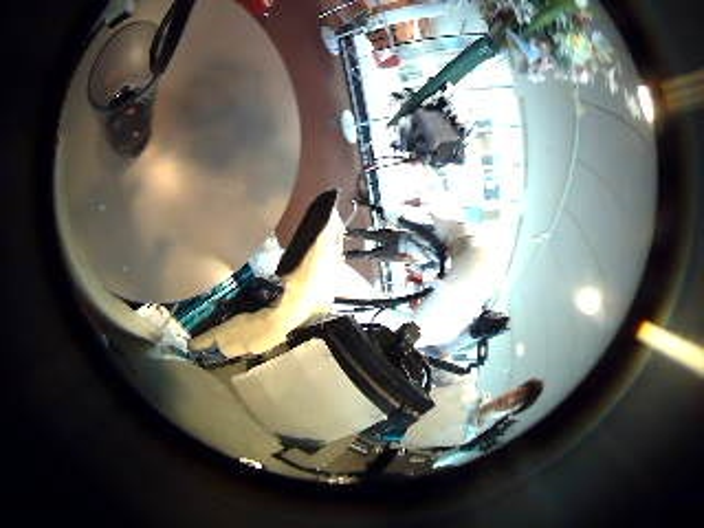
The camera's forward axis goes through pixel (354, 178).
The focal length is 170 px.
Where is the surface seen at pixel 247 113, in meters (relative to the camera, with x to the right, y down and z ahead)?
(-0.329, -0.202, 0.434)

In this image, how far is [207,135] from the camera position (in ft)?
1.059

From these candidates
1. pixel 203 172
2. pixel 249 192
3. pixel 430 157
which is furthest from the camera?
pixel 249 192

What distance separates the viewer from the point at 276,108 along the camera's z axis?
0.539 meters

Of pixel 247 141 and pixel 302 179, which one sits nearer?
pixel 247 141

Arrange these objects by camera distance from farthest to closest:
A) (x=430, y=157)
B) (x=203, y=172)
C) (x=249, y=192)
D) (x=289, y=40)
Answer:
1. (x=289, y=40)
2. (x=249, y=192)
3. (x=203, y=172)
4. (x=430, y=157)

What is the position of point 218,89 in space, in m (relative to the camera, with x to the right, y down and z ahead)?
(-0.377, -0.250, 0.339)

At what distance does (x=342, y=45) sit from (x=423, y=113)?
3808 millimetres

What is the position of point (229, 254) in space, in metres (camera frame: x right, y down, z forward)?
(-0.325, 0.196, 0.344)

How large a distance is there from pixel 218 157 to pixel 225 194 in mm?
99

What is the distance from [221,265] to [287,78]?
68.5 centimetres

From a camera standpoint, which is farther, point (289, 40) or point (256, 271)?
point (289, 40)

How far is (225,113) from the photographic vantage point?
36.7cm

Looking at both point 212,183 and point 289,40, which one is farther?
point 289,40

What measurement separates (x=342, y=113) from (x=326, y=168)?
3.848ft

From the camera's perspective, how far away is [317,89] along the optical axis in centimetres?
217.0

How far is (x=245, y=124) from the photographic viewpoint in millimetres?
430

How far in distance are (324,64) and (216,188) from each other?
276.1cm

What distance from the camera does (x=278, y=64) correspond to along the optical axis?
1.759ft

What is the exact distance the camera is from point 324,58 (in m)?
2.364

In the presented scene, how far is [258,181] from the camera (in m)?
0.466

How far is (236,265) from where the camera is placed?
1.161ft
